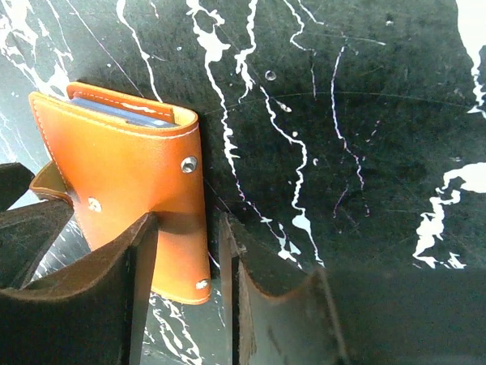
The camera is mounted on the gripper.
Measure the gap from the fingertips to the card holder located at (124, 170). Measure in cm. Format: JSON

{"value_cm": 3.3}

